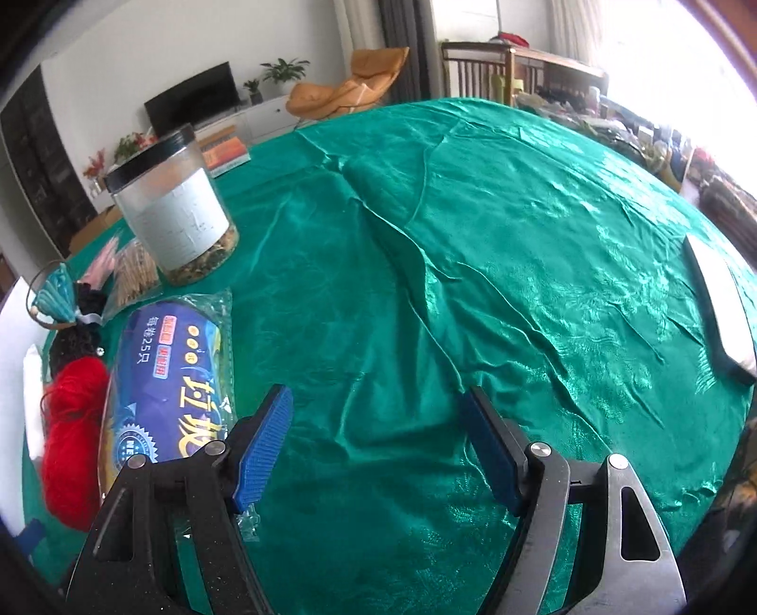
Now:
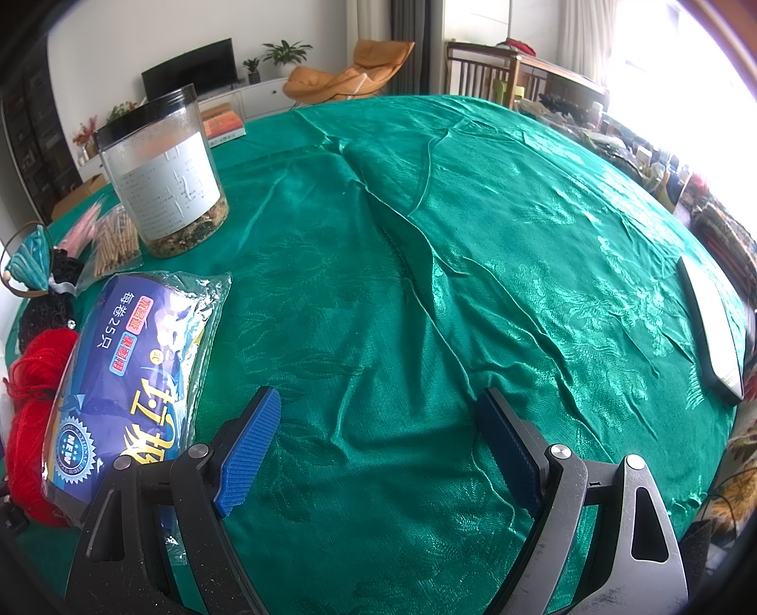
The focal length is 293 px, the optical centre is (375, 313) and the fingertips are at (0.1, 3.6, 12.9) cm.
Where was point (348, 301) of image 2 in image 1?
[350, 314]
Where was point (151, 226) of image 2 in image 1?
[167, 258]
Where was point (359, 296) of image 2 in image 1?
[359, 309]
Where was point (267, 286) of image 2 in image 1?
[276, 305]
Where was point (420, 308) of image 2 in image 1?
[414, 315]
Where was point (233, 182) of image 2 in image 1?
[241, 208]
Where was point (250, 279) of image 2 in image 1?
[262, 300]
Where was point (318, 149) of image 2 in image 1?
[319, 169]
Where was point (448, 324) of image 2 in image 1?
[441, 328]
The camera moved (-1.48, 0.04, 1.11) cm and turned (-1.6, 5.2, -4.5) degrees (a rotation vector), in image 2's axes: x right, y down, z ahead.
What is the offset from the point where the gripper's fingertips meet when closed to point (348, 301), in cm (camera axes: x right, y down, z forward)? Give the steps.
Match in image 1: (350, 314)
Lens distortion: small
Without the rotation = (350, 314) rotated by (1.6, -5.2, 4.5) degrees = (323, 303)
Shift in x = 323 - 348 = -25 px
Pixels from centre = 323 - 375 = -52 px
Depth = (focal length * move right - pixels from centre * move ahead) / shift = (293 * (-1.48) - (-52) * 1.11) / (-25) = (-433.64 - (-57.72)) / (-25) = -375.92 / (-25) = 15.0 cm
Right of the camera = (x - centre x) * depth / focal length = (348 - 375) * 15.0 / 293 = -1.4 cm
Down from the camera = (y - centre y) * depth / focal length = (301 - 313) * 15.0 / 293 = -0.6 cm
From the fingertips = (right, down, depth) - fingertips = (-1.4, -0.6, 15.0) - (0.1, 3.6, 12.9) = (-1.5, -4.2, 2.1) cm
Would closing now pinch that exact spot? no
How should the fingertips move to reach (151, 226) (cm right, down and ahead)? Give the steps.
Match in image 1: (167, 258)
Lens distortion: too large to triangulate
Depth: about 15.4 cm
Right of the camera: about -15.7 cm
Down from the camera: about -6.1 cm
From the fingertips = (right, down, depth) - fingertips = (-15.7, -6.1, 15.4) - (0.1, 3.6, 12.9) = (-15.8, -9.7, 2.5) cm
Would closing now pinch that exact spot? no
